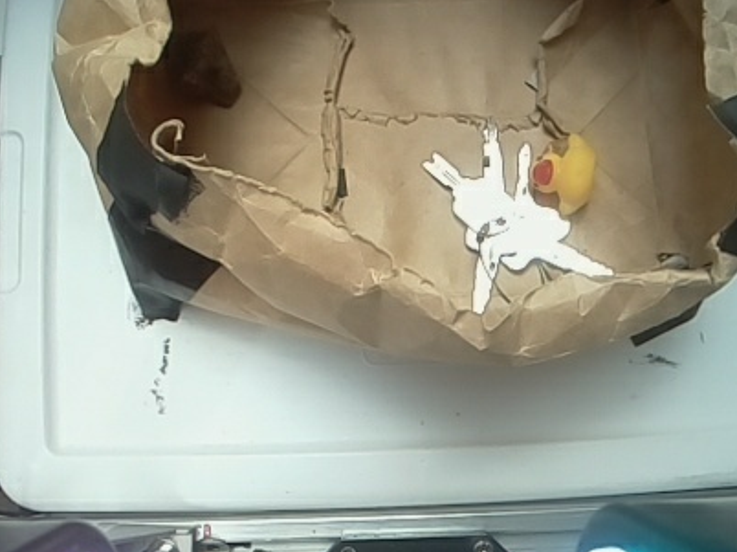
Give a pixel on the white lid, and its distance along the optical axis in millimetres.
x=413, y=422, 286 mm
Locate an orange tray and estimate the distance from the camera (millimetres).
I can't find the orange tray in this picture.
